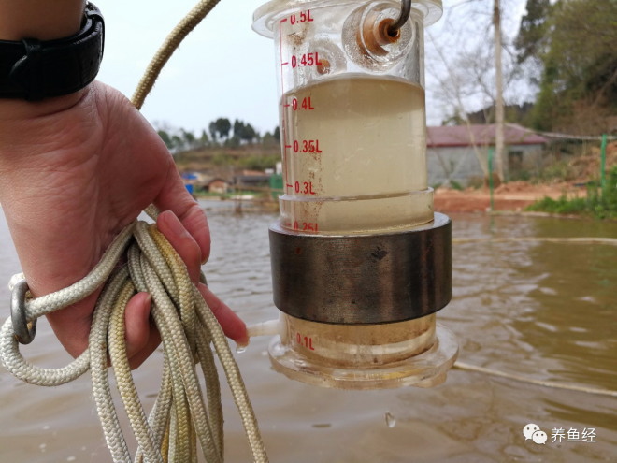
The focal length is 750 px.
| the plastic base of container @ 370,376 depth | 32.0 cm. |
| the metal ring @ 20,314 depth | 30.8 cm. |
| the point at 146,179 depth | 36.3 cm. |
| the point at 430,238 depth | 32.8 cm. |
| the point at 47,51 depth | 29.3 cm. |
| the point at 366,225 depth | 32.4 cm. |
